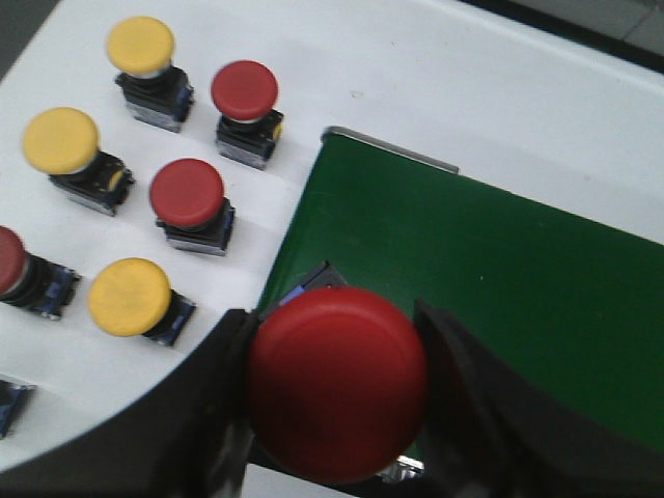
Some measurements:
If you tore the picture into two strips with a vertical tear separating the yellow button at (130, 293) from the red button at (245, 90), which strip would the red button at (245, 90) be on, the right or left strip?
right

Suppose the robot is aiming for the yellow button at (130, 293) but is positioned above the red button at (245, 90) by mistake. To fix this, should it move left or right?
left

